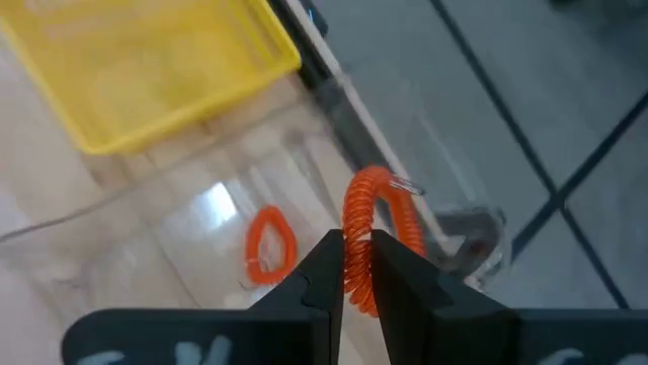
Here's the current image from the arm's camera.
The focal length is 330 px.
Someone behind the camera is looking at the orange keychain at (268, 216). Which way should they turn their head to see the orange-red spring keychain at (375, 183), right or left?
right

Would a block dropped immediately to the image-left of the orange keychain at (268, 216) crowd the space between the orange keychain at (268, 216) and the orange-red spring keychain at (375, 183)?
no

